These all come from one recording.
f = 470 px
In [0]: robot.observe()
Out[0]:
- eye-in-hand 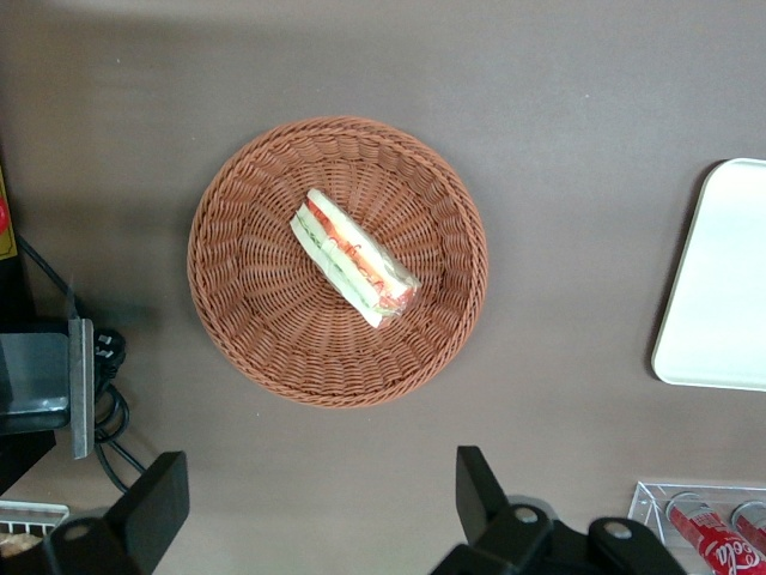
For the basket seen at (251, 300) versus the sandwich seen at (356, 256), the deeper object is the basket.
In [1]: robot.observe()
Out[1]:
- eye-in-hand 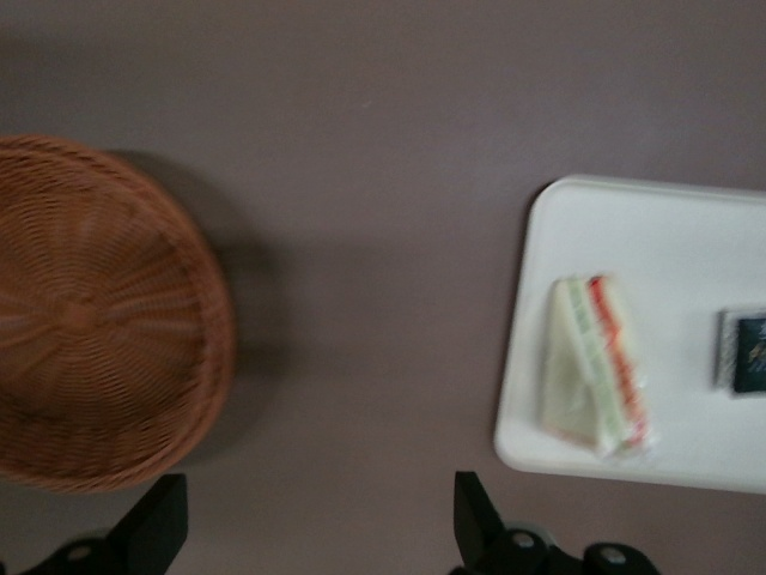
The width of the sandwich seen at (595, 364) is 3.2 inches.
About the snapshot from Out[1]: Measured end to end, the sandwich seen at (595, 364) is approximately 6.3 inches.
